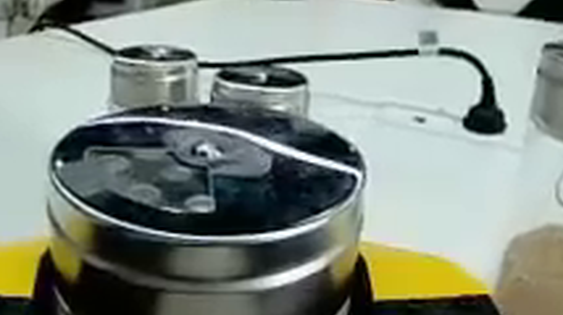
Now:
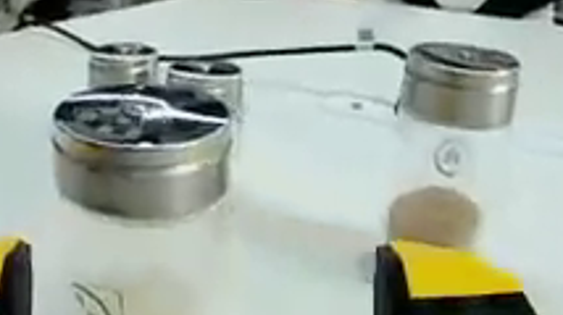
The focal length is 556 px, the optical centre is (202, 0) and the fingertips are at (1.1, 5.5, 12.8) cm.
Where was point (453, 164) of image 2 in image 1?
out of view
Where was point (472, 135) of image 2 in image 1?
out of view
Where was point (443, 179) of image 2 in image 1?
out of view
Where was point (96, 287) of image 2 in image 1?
out of view
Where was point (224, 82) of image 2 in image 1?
[290, 95]
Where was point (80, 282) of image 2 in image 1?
out of view
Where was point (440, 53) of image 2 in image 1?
out of view
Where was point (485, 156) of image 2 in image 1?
out of view
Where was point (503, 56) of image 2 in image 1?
out of view
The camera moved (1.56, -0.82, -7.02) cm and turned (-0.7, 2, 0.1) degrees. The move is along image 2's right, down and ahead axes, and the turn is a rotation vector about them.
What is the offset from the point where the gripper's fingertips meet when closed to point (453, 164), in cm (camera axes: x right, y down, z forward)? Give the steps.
Same point in image 1: out of view, so can't triangulate
Depth ≈ 21.0 cm
Right of the camera ≈ 10.6 cm
Down from the camera ≈ 6.9 cm
From the fingertips = (right, down, depth) − fingertips = (10.6, 6.9, 21.0) − (1.1, 5.5, 12.8) = (9.5, 1.4, 8.2) cm
Between the fingers? no
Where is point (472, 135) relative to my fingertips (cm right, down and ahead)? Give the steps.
Same point in image 1: out of view, so can't triangulate
Depth ≈ 20.5 cm
Right of the camera ≈ 11.1 cm
Down from the camera ≈ 5.6 cm
From the fingertips = (right, down, depth) − fingertips = (11.1, 5.6, 20.5) − (1.1, 5.5, 12.8) = (10.0, 0.1, 7.7) cm
Between the fingers? no
